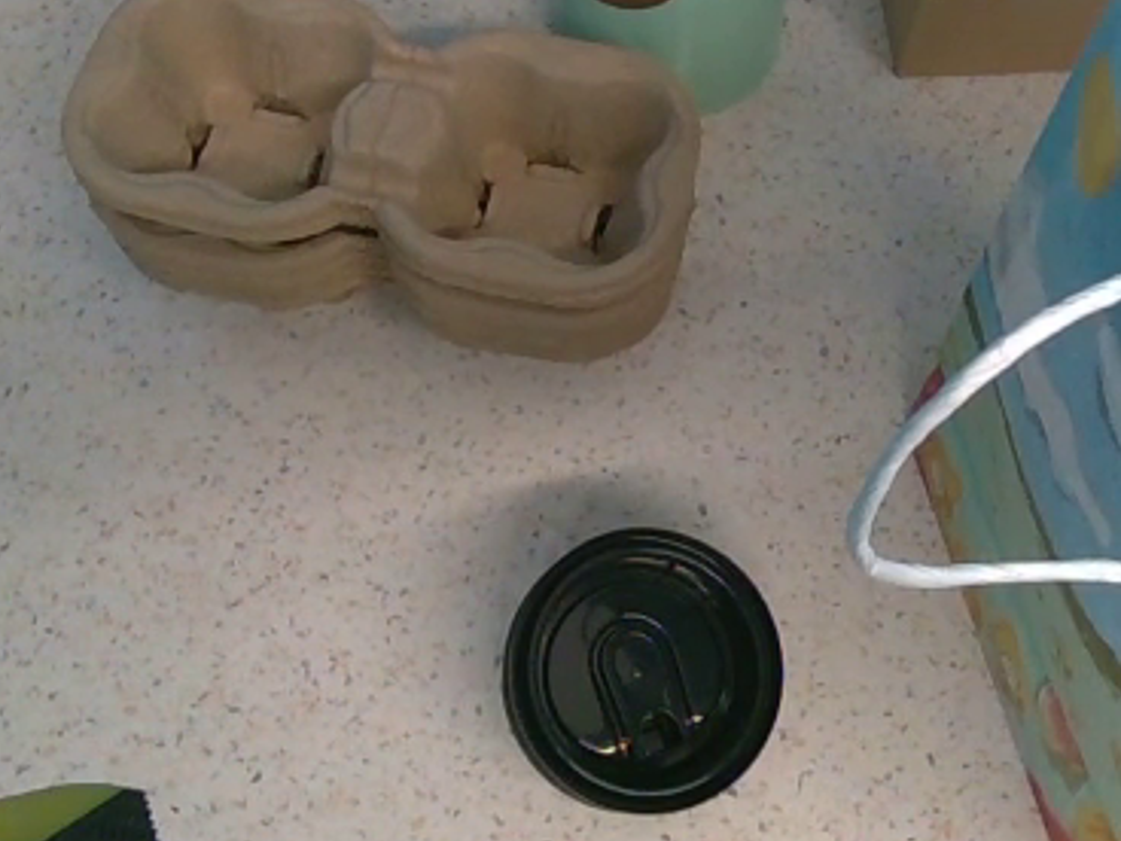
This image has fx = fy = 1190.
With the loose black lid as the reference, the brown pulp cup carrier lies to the left in the picture.
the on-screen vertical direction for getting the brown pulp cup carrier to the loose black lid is down
